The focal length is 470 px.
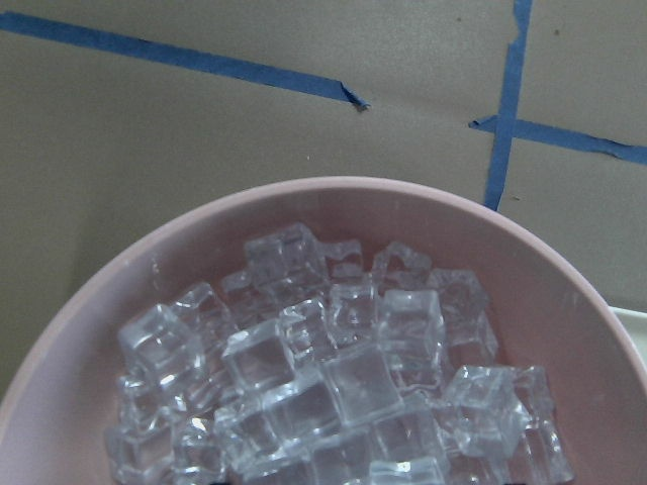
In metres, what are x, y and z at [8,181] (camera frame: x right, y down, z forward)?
(-0.154, -0.029, 0.227)

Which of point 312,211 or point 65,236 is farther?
point 65,236

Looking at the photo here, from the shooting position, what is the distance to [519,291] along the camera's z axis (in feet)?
0.619

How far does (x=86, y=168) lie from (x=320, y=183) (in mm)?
130

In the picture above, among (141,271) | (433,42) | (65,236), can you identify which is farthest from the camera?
(433,42)

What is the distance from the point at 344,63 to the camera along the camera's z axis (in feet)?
0.808

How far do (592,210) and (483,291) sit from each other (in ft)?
0.387

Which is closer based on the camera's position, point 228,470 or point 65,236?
point 228,470

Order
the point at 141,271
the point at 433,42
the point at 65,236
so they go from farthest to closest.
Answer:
the point at 433,42
the point at 65,236
the point at 141,271

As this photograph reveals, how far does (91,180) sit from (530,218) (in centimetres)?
22.7

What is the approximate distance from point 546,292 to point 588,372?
0.111ft

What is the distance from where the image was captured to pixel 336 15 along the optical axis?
0.812ft

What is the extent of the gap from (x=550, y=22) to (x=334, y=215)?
0.182 metres

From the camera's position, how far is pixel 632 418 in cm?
17.2

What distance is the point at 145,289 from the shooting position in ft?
0.553

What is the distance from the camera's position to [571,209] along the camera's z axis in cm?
25.3

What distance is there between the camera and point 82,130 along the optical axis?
232 millimetres

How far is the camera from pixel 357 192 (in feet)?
0.578

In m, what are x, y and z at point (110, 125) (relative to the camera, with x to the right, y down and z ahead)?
(-0.107, -0.058, 0.233)

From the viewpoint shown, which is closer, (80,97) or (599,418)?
(599,418)

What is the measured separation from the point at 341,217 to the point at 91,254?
0.130 m

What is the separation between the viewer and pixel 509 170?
0.251m

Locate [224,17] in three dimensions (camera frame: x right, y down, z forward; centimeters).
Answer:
(-5.2, -11.6, 24.2)
